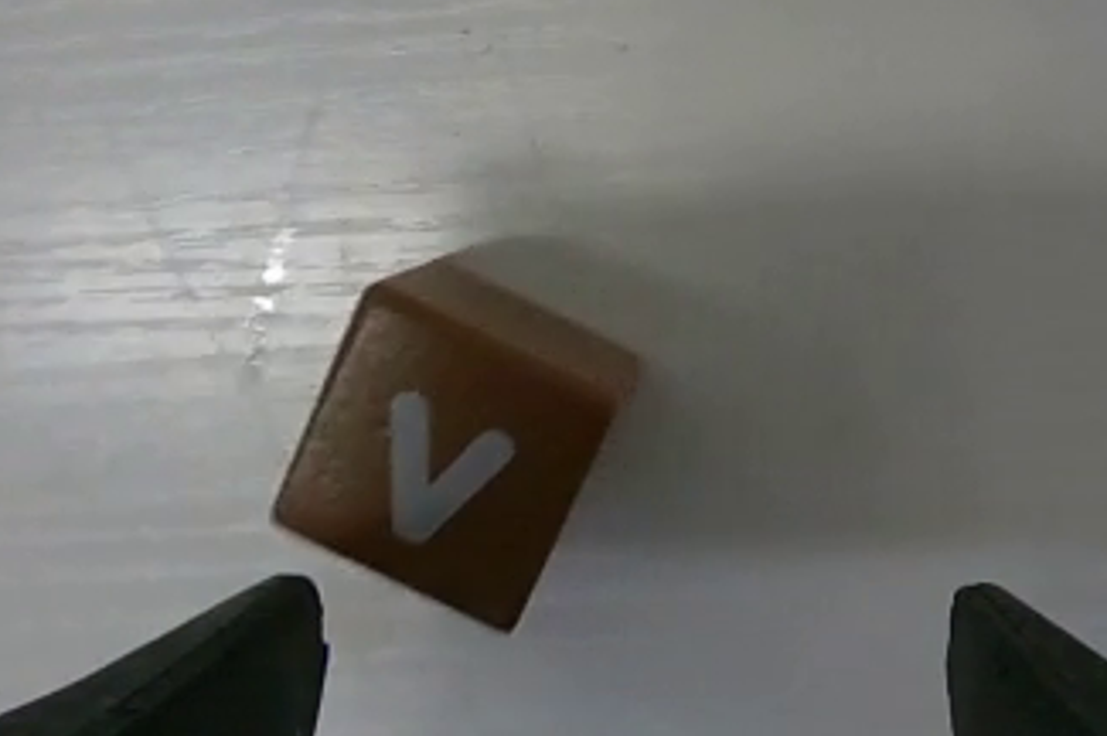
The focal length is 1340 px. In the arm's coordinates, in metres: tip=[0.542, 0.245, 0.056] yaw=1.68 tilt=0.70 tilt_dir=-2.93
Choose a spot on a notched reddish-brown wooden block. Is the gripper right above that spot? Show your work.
Notched reddish-brown wooden block: pixel (464, 414)
Spot straight below the gripper: (656, 549)
Error right in the picture ≈ -0.017 m
Error up in the picture ≈ 0.022 m
Picture right, in the arm's axes = (cos(yaw), sin(yaw)) = (cos(1.68), sin(1.68)) = (-0.109, 0.994)
Picture up, in the arm's axes = (-sin(yaw), cos(yaw)) = (-0.994, -0.109)
Move = error right × picture right + error up × picture up = -0.017 × (-0.109, 0.994) + 0.022 × (-0.994, -0.109) = (-0.020, -0.019) m
Goal = tip + move = (0.542, 0.245) + (-0.020, -0.019) = (0.522, 0.226) m
Length of the move = √((-0.020)² + (-0.019)²) = 0.028 m
Lined up (within 0.02 m)? 0.028 ≥ 0.02, so no
